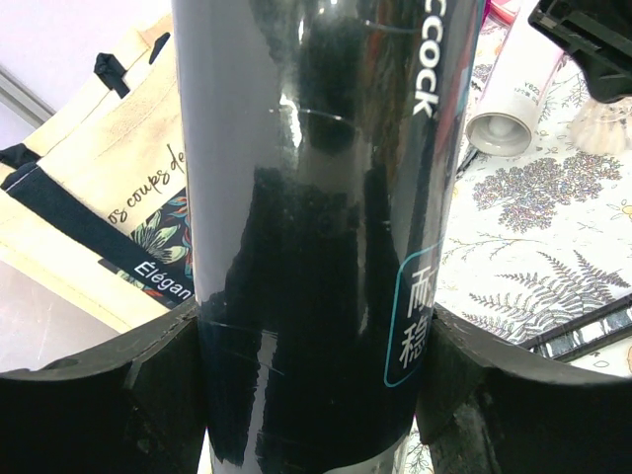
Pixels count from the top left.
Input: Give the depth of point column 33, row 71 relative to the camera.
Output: ~22.0 in
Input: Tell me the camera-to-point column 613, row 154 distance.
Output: ~14.4 in
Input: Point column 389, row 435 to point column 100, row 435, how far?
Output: ~2.7 in
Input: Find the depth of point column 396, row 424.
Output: ~3.9 in
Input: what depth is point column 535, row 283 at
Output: ~13.2 in
